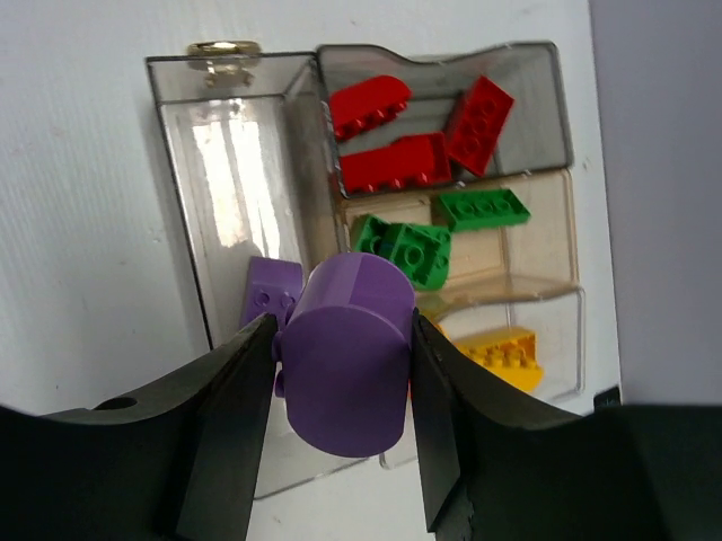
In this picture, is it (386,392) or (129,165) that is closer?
(386,392)

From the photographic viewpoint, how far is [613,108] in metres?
0.364

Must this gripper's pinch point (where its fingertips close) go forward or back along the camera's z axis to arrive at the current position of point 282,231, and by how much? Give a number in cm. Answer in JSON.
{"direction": "forward", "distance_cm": 13.7}

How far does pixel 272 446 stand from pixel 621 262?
332mm

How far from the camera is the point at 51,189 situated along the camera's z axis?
0.239 metres

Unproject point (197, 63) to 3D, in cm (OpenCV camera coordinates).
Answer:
(-7.7, -10.0, 20.5)

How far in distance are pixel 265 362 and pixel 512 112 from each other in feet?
0.891

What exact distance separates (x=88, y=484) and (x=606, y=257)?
16.88 inches

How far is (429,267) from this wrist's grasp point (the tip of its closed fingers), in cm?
13.7

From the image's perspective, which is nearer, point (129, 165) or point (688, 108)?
point (129, 165)

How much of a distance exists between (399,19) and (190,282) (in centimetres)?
22.6

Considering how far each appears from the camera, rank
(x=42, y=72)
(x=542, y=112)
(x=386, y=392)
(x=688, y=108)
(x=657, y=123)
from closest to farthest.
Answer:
(x=386, y=392) → (x=42, y=72) → (x=542, y=112) → (x=688, y=108) → (x=657, y=123)

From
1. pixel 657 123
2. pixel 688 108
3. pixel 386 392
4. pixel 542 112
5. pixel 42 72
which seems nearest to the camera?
pixel 386 392

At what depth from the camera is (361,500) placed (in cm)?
32.7

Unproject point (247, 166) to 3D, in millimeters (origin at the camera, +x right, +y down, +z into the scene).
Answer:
(-71, -69, 275)

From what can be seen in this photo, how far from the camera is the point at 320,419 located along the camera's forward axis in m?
0.138

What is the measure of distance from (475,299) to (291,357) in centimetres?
19.0

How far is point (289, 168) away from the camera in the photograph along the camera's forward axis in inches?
11.21

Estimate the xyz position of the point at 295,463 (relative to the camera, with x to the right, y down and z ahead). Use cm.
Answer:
(-4.6, 12.9, 30.5)

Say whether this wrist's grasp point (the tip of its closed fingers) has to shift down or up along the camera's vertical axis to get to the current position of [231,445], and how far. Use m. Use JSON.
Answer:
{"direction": "down", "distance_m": 0.020}

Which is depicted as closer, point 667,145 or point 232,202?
point 232,202

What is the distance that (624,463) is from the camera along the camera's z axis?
0.034 m

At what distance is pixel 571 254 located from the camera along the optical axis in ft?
0.965

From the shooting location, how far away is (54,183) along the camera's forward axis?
24.0 centimetres

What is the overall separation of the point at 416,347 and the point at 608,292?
13.68 inches

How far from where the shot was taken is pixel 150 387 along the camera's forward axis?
0.281 feet

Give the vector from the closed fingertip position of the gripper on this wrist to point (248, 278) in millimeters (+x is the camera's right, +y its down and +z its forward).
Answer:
(-62, -15, 120)
